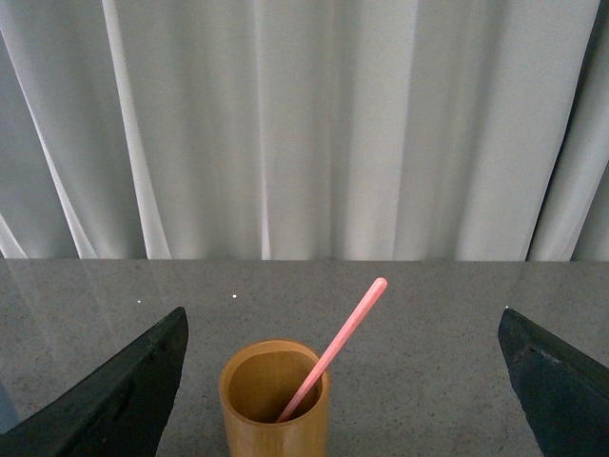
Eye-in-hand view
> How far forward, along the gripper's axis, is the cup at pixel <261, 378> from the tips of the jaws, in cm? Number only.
13.7
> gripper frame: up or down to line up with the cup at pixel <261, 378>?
down
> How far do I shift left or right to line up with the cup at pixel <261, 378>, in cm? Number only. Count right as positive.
-4.5
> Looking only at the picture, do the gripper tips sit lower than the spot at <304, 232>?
yes
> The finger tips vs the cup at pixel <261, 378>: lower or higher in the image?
higher
